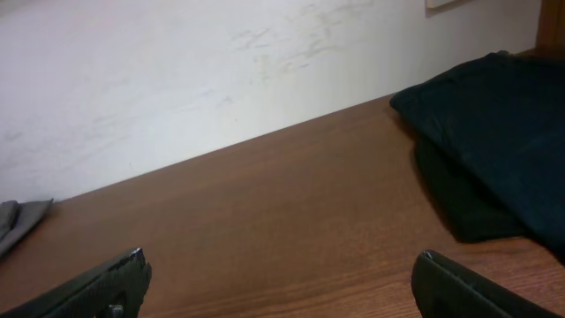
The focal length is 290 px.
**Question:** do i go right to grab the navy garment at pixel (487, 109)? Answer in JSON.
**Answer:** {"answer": true}

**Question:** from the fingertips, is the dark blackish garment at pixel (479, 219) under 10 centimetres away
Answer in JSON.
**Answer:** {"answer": false}

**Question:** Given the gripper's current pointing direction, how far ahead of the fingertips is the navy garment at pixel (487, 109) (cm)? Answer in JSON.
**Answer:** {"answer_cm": 31.3}

